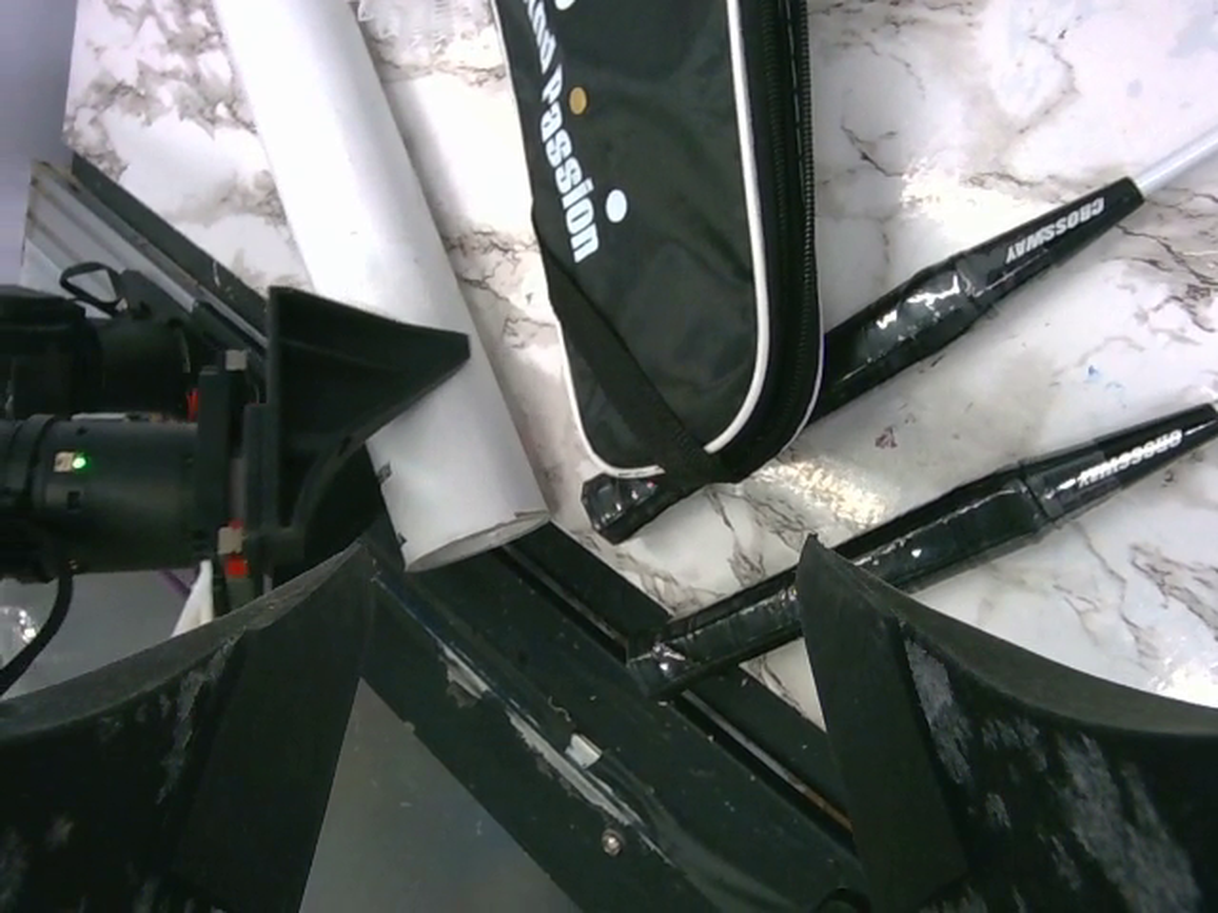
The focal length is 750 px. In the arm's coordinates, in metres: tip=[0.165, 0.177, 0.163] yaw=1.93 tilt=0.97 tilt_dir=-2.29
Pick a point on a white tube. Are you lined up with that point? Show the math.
White tube: at (463, 493)
Where the gripper would land if lowered straight down: (831, 490)
Error right in the picture ~ -0.132 m
Error up in the picture ~ -0.003 m
Picture right, in the arm's axes = (cos(yaw), sin(yaw)) = (cos(1.93), sin(1.93)) = (-0.352, 0.936)
Picture up, in the arm's axes = (-sin(yaw), cos(yaw)) = (-0.936, -0.352)
Move = error right * picture right + error up * picture up = -0.132 * (-0.352, 0.936) + (-0.003) * (-0.936, -0.352) = (0.049, -0.122) m
New position = tip + move = (0.165, 0.177) + (0.049, -0.122) = (0.214, 0.055) m
Distance to move = sqrt(0.049**2 + (-0.122)**2) = 0.131 m
Lined up (within 0.02 m)? 0.131 >= 0.02, so no
